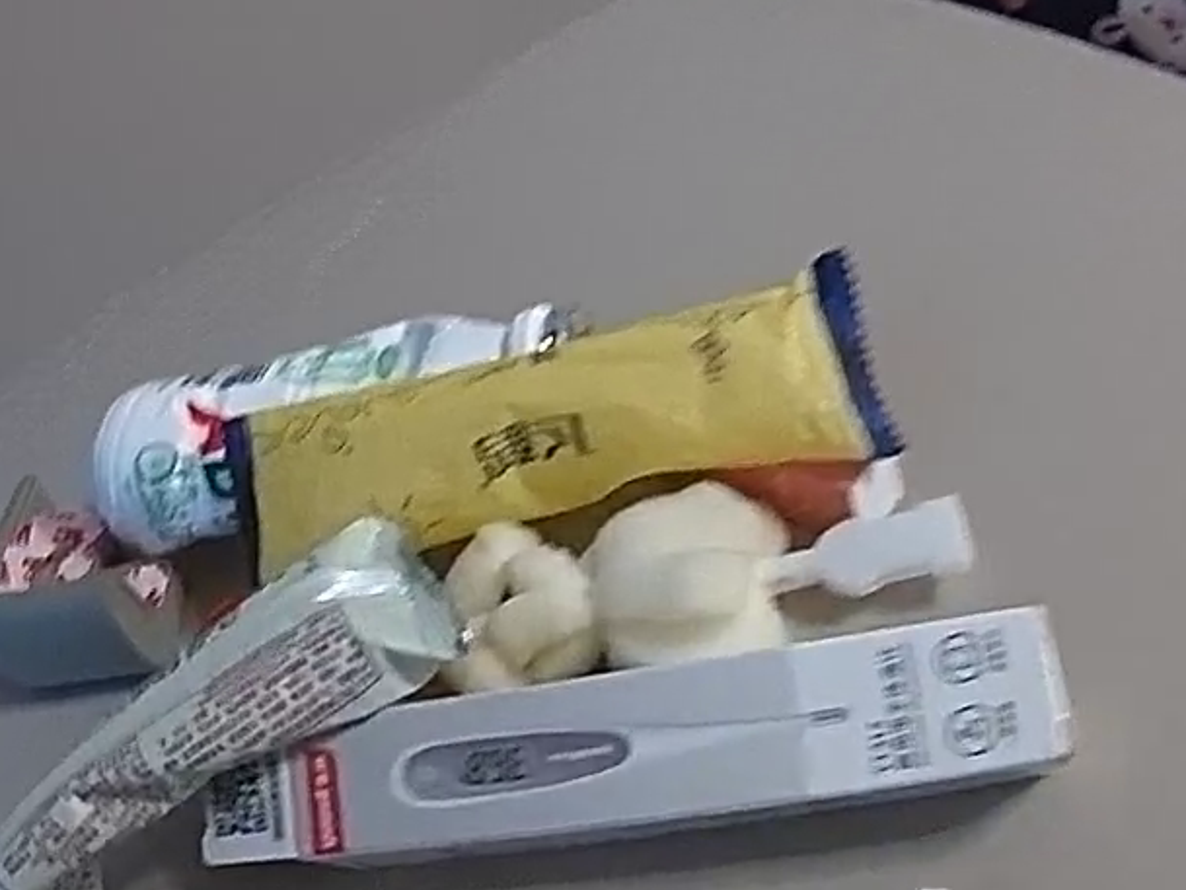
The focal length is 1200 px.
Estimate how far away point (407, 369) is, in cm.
29.5
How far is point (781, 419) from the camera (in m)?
0.235
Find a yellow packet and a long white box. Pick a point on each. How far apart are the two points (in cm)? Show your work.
Yellow packet: at (741, 380), depth ≈ 23.5 cm
Long white box: at (926, 705), depth ≈ 19.1 cm
Offset across the image ≈ 6.7 cm
Depth offset = 23.5 − 19.1 = 4.4 cm
Distance = √(offset across the image² + depth offset²) = √(6.7² + 4.4²) = 8.0 cm
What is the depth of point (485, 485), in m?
0.250
